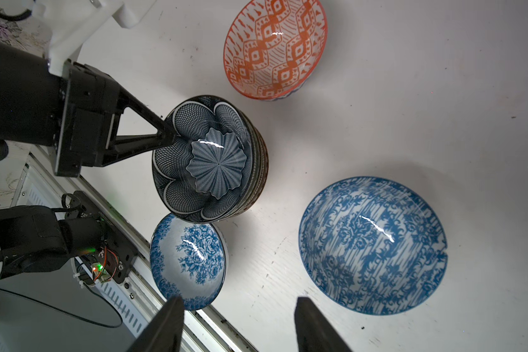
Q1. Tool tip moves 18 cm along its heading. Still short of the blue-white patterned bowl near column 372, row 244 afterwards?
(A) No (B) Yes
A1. A

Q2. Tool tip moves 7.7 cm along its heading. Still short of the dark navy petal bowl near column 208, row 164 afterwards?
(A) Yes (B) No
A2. A

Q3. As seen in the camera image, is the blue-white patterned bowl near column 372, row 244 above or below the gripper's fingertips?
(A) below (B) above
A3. B

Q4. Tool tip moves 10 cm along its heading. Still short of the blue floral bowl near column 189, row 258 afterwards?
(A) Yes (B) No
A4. A

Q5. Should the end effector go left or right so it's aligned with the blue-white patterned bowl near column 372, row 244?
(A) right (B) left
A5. A

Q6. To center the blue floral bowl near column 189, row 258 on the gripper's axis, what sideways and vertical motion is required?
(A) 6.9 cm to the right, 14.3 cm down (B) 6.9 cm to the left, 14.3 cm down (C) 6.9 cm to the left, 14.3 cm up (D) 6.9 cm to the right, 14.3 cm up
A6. B

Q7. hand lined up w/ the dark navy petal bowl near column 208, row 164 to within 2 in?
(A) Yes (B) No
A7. A

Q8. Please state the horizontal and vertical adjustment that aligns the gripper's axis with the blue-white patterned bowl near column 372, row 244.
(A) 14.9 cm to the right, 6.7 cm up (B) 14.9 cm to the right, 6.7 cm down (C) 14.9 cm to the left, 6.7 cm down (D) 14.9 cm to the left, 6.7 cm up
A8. B

